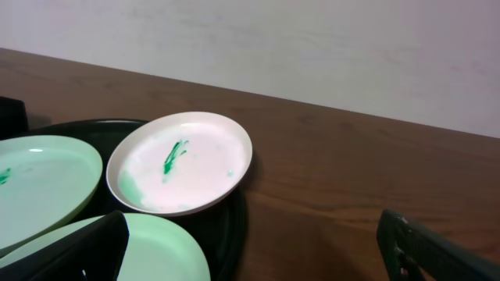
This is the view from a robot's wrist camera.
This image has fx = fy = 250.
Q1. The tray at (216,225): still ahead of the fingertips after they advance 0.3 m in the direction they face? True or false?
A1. False

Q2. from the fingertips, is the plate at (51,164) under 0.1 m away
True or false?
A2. False

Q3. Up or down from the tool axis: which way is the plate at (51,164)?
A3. down

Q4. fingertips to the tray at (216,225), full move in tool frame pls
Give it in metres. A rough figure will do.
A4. 0.04 to the left; 0.13 down; 0.14 forward

